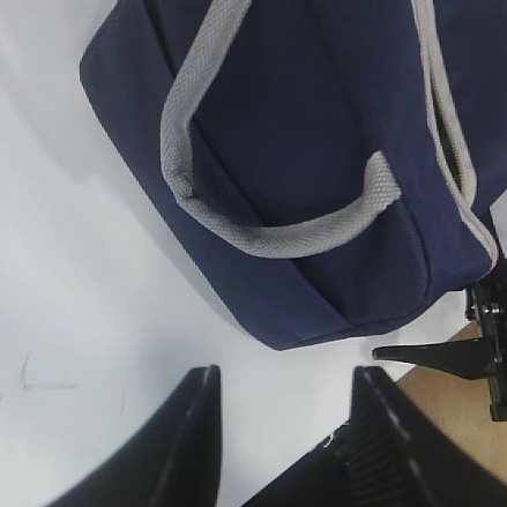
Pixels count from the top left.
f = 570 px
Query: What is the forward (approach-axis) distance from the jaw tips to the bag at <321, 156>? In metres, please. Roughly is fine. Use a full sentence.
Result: The forward offset of the bag at <321, 156> from the gripper's fingertips along the gripper's axis is 0.16m.
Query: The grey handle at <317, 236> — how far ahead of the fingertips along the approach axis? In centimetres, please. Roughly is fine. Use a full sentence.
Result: Measured along the approach axis, the fingertips are short of the grey handle at <317, 236> by 15cm.
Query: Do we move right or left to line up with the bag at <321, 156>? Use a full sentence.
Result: Measured against the claw, the bag at <321, 156> lies right.
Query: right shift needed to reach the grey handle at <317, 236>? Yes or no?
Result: yes
